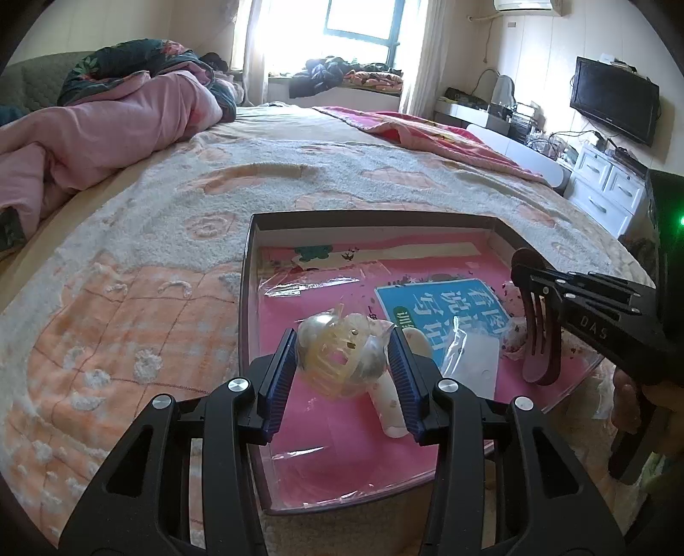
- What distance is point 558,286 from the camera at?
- 131 millimetres
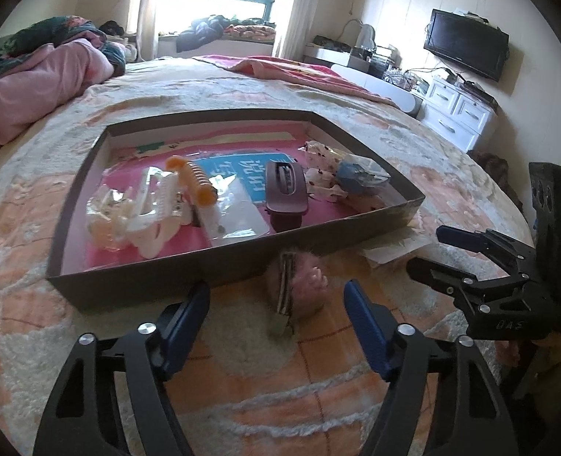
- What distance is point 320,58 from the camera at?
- 2113 millimetres
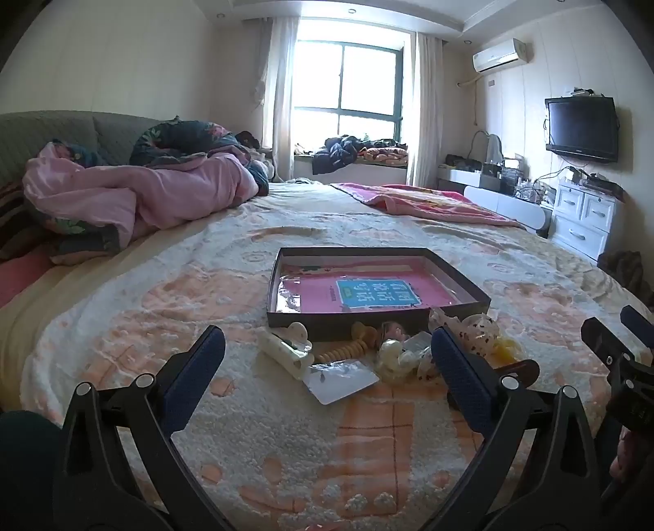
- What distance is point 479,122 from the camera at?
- 2390 millimetres
